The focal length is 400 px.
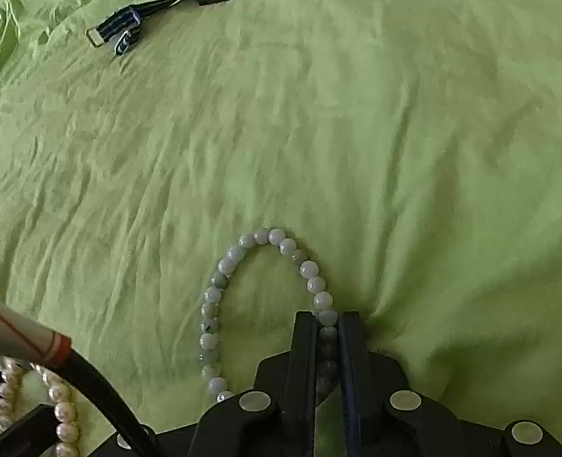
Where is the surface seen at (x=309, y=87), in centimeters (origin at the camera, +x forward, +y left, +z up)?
(16.7, -1.2, 6.3)

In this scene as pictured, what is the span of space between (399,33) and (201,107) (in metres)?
0.10

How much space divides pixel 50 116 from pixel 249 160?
0.690ft

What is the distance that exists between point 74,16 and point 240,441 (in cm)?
47.4

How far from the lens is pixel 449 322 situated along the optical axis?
0.311ft

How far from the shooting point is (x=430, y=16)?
0.524ft

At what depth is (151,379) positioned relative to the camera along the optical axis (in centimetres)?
12.6

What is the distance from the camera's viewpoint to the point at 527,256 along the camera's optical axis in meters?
0.09

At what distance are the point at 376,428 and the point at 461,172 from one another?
83mm

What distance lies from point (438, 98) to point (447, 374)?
99 millimetres

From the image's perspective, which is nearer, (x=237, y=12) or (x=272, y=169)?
(x=272, y=169)

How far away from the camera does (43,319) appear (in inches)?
6.49

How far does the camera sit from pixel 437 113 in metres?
0.13

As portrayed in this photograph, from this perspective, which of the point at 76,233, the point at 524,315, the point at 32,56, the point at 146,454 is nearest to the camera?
the point at 146,454

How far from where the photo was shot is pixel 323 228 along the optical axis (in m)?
0.13

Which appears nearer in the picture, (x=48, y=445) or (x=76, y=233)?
(x=48, y=445)

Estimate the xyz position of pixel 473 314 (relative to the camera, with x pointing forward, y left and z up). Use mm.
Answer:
(93, -50, -23)

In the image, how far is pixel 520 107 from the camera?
0.12m

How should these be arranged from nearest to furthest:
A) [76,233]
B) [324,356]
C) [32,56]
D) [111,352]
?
[324,356] → [111,352] → [76,233] → [32,56]

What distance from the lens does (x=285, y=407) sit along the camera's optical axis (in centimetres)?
7.8

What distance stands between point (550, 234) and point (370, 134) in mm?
73

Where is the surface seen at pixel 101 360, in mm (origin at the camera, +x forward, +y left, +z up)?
(139, 72, -52)

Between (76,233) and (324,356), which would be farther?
(76,233)
